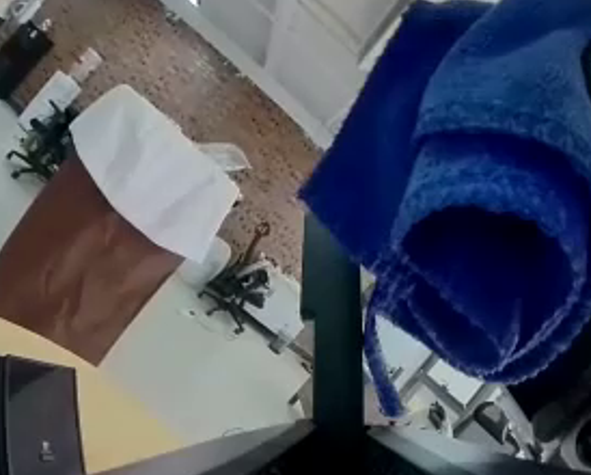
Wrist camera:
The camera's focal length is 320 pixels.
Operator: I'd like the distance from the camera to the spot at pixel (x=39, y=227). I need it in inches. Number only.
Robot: 28
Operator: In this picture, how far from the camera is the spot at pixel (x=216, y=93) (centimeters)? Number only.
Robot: 422
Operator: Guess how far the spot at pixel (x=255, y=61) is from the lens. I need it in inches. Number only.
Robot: 172
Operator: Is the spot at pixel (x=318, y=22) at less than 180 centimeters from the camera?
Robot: no
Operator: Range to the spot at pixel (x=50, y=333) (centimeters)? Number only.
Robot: 75
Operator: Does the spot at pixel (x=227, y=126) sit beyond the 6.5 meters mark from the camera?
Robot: no
